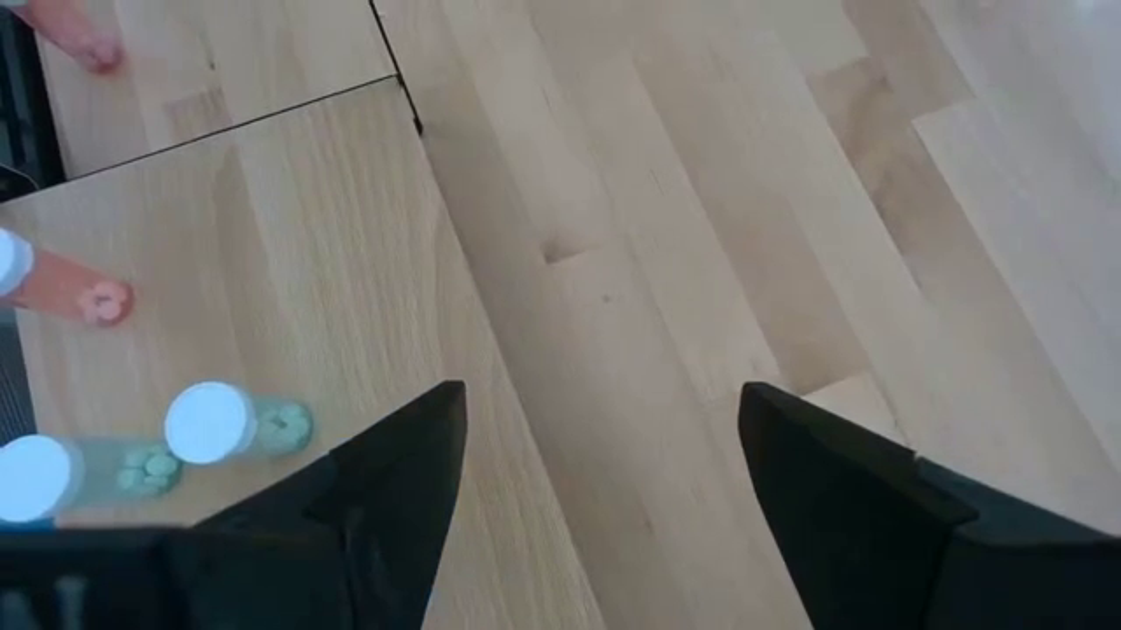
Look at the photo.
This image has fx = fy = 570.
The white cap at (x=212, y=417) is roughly 0.03 meters across.
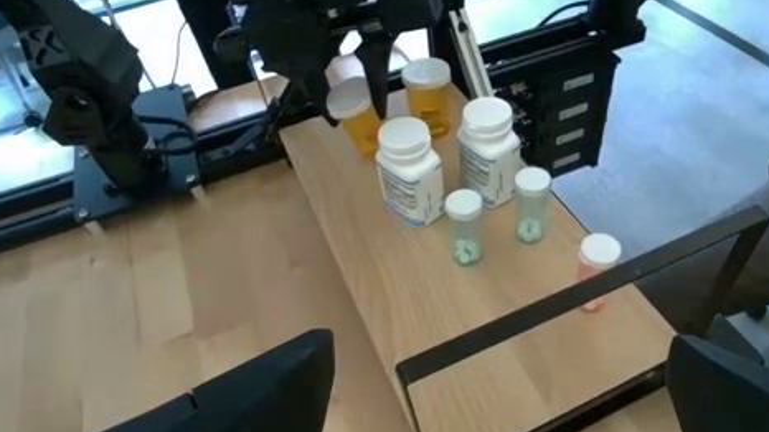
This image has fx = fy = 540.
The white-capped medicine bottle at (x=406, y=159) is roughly 0.05 meters across.
